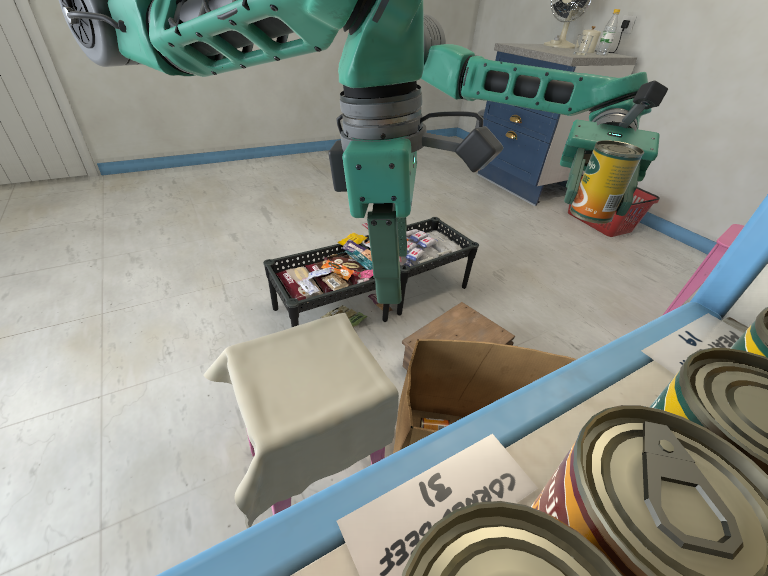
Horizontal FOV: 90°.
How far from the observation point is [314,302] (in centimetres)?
132.5

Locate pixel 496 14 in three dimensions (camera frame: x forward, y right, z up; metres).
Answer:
(3.036, 0.895, 2.176)

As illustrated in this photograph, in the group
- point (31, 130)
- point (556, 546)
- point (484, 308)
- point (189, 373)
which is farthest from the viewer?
point (31, 130)

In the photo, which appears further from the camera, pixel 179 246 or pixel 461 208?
pixel 461 208

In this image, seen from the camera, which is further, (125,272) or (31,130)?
(31,130)

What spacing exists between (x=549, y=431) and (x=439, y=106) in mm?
3763

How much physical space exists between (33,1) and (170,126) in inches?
31.77

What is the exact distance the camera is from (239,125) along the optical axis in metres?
2.77

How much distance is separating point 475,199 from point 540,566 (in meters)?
2.68

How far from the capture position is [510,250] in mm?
2101

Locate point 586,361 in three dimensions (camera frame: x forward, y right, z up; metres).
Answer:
(0.249, 0.132, -0.048)

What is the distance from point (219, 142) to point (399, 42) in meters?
2.94

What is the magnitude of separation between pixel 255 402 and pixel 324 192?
200.6 cm

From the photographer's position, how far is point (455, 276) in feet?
6.14

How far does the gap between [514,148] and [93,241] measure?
2.50m

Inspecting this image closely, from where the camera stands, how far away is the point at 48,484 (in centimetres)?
100.1

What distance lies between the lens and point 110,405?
119.5 cm

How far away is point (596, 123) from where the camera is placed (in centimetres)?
54.1

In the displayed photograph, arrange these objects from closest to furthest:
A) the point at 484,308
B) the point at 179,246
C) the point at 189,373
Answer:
the point at 189,373 → the point at 484,308 → the point at 179,246

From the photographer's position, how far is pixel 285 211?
2.29 meters

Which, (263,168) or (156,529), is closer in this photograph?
(156,529)

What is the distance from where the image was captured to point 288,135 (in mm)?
2987

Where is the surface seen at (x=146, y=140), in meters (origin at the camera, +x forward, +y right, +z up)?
(2.547, -1.586, 0.985)
